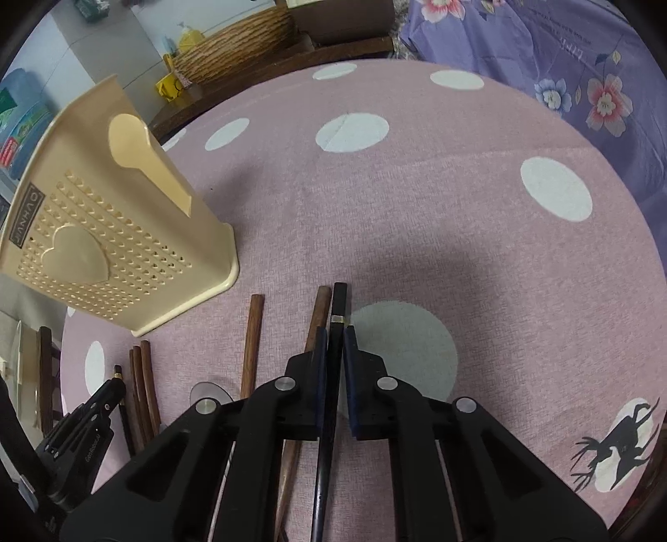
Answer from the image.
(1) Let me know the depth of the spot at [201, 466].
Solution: 42 millimetres.
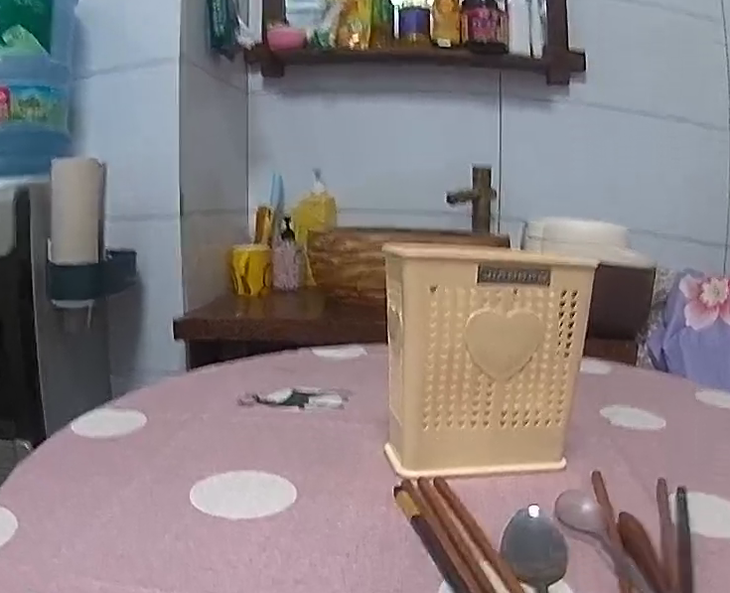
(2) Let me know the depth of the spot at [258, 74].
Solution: 1409 millimetres.
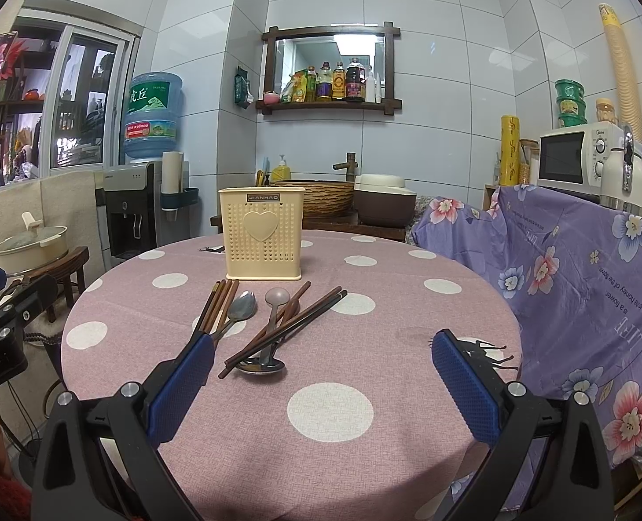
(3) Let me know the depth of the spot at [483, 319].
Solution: 335 millimetres.
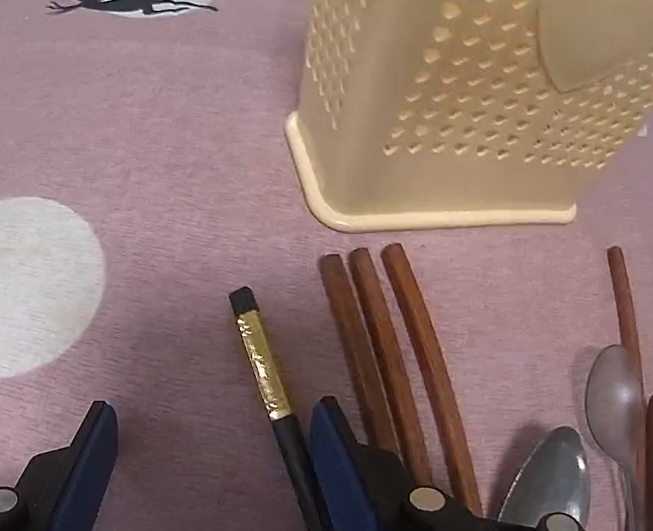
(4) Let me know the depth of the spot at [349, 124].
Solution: 134 millimetres.
